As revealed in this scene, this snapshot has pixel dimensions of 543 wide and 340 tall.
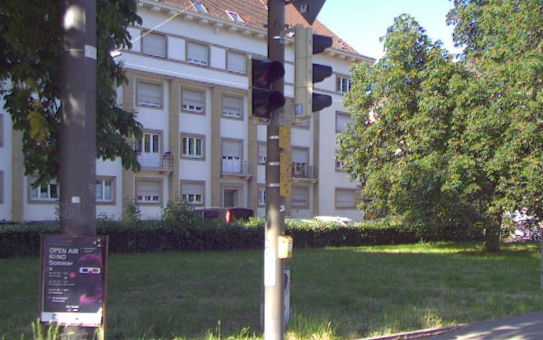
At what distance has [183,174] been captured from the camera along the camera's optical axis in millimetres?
46662

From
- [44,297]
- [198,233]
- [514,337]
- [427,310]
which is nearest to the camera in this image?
[44,297]

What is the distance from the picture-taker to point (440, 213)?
27630 mm

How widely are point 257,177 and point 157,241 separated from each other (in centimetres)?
2667

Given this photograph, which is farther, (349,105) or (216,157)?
(216,157)

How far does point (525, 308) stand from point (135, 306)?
5.88 m

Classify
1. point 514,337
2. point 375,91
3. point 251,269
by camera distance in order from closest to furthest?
point 514,337 → point 251,269 → point 375,91

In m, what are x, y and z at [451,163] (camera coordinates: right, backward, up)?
(6.45, -25.10, 0.19)

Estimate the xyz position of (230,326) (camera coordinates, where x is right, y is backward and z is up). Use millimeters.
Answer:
(-491, -8021, -1794)

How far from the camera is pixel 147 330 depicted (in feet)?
24.6

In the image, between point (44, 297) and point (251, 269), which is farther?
point (251, 269)

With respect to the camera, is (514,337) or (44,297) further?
(514,337)

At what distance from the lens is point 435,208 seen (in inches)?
1072

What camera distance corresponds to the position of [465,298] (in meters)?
11.3

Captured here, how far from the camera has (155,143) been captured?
45785 mm

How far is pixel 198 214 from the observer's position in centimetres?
2602

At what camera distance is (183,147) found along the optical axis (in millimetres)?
47304

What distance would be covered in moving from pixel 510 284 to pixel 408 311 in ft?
15.6

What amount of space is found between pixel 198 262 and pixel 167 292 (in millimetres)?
7060

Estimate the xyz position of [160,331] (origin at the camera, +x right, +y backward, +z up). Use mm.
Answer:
(-1290, -7790, -1806)

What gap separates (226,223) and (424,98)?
9064 millimetres

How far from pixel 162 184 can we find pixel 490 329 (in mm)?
37987

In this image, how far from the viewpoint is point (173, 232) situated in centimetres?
2517
